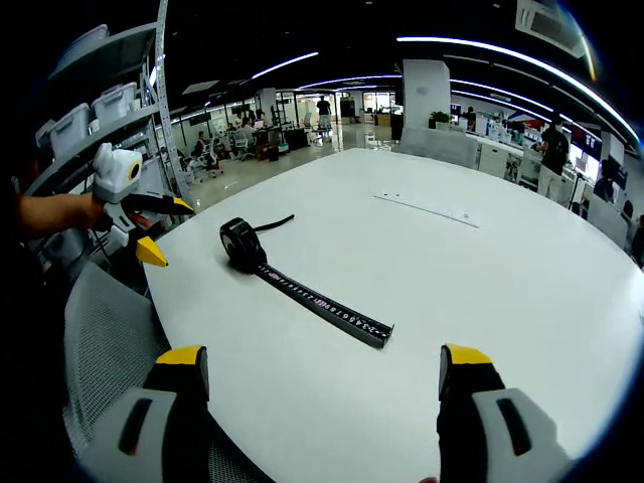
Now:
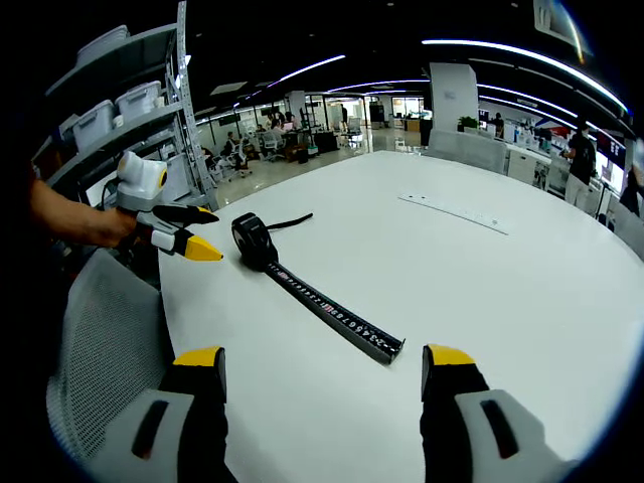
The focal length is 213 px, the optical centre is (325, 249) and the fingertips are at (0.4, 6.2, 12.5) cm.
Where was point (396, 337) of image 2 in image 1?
[385, 324]
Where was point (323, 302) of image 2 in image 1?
[316, 298]
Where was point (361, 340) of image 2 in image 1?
[355, 329]
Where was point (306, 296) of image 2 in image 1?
[299, 294]
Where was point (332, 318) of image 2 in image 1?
[326, 312]
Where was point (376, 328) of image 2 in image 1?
[367, 317]
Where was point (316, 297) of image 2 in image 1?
[308, 294]
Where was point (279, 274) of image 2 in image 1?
[270, 275]
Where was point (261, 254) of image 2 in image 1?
[251, 257]
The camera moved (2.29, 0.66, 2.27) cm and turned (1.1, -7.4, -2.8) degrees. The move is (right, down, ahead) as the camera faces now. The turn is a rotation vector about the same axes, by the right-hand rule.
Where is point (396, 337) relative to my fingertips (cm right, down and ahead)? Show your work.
In image 1: (385, 324)
Lens distortion: too large to triangulate
Depth ≈ 21.5 cm
Right of the camera ≈ 7.9 cm
Down from the camera ≈ 9.9 cm
From the fingertips = (right, down, depth) - fingertips = (7.9, 9.9, 21.5) - (0.4, 6.2, 12.5) = (7.5, 3.7, 9.0) cm
Between the fingers? no
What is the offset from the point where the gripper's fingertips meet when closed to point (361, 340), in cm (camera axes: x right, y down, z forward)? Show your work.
In image 1: (355, 329)
Lens distortion: too large to triangulate
Depth ≈ 20.9 cm
Right of the camera ≈ 3.8 cm
Down from the camera ≈ 9.7 cm
From the fingertips = (right, down, depth) - fingertips = (3.8, 9.7, 20.9) - (0.4, 6.2, 12.5) = (3.4, 3.5, 8.4) cm
Between the fingers? no
